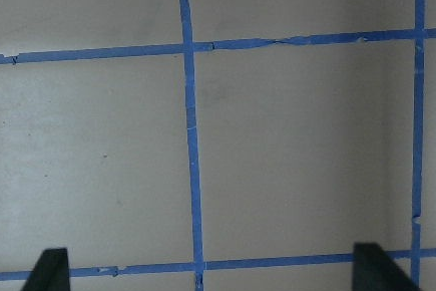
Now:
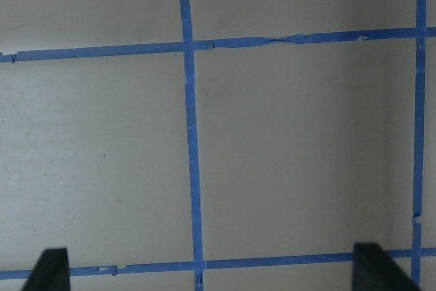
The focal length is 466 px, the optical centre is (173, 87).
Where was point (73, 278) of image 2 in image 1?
[73, 279]
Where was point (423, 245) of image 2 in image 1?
[422, 246]
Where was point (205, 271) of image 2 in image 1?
[205, 272]
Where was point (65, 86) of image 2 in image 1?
[66, 88]
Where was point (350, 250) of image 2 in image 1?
[350, 251]
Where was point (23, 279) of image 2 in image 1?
[24, 280]
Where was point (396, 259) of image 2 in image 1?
[396, 260]
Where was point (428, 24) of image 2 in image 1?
[427, 26]
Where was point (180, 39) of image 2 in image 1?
[180, 41]
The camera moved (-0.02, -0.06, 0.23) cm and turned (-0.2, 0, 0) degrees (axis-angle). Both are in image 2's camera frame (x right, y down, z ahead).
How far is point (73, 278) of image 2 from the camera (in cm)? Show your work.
In image 1: (73, 279)
Lens distortion: small
With the camera's turn undone = (73, 279) rotated by (0.2, 0, 0) degrees = (73, 277)
Parallax in y = 277 − 278 = -1 px, too small to triangulate
Depth ≈ 51.3 cm
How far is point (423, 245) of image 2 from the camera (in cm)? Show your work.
In image 1: (422, 246)
Lens distortion: small
With the camera's turn undone = (422, 246) rotated by (0.2, 0, 0) degrees = (422, 244)
Parallax in x = 422 − 423 = -1 px, too small to triangulate
Depth ≈ 50.5 cm
